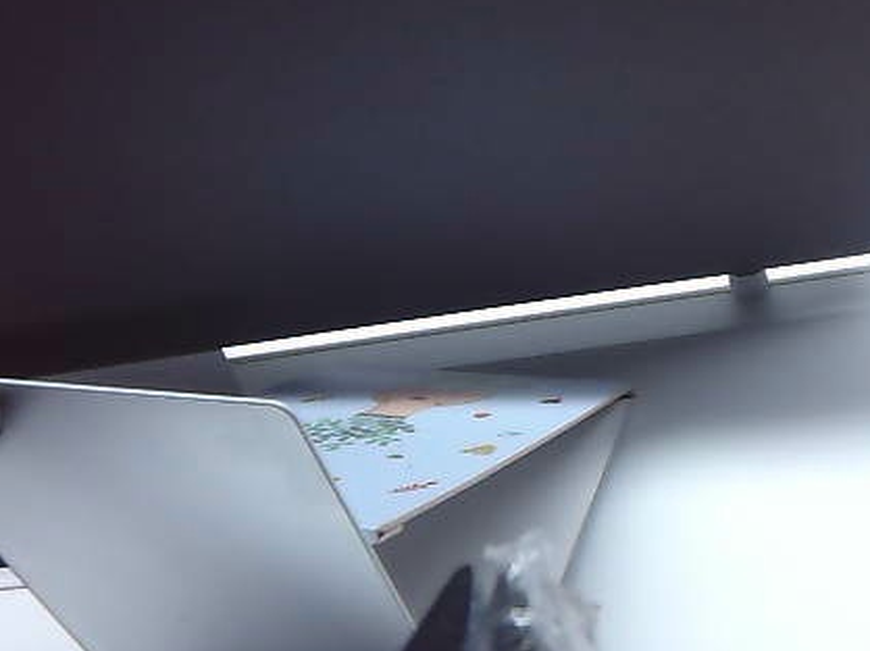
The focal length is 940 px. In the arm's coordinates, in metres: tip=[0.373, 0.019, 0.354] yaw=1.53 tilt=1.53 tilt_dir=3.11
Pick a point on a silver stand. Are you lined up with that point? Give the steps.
Silver stand: at (171, 541)
Where the gripper would land, going straight down: below the picture
Error right in the picture ≈ -0.186 m
Error up in the picture ≈ 0.155 m
Picture right, in the arm's axes = (cos(yaw), sin(yaw)) = (cos(1.53), sin(1.53)) = (0.041, 0.999)
Picture up, in the arm's axes = (-sin(yaw), cos(yaw)) = (-0.999, 0.041)
Move = error right × picture right + error up × picture up = -0.186 × (0.041, 0.999) + 0.155 × (-0.999, 0.041) = (-0.162, -0.179) m
Goal = tip + move = (0.373, 0.019) + (-0.162, -0.179) = (0.211, -0.160) m
Length of the move = √((-0.162)² + (-0.179)²) = 0.241 m
Lined up (within 0.02 m)? 0.241 ≥ 0.02, so no
